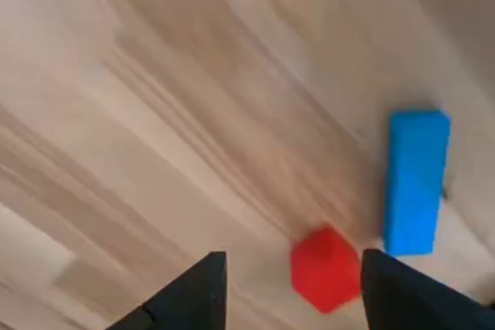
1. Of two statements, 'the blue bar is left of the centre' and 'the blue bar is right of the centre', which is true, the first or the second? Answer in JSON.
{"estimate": "the second"}
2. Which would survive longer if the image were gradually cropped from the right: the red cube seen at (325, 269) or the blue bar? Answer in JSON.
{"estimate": "the red cube"}
